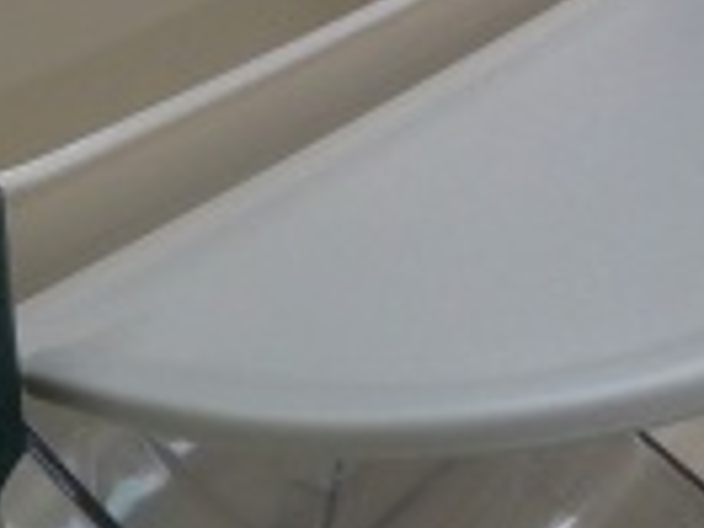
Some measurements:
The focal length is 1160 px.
What is the depth value of pixel (493,2) in inches?
about 7.0 in

Report the depth value at pixel (466,466). Report lengths in inches.
about 10.7 in

quick q: pixel (152,157) under 3 in from the cam?
no

Which is farther out, pixel (381,72) or pixel (205,162)?
pixel (381,72)

Find the distance between pixel (440,498) and the camera. Report lengths in inches.
about 10.4 in

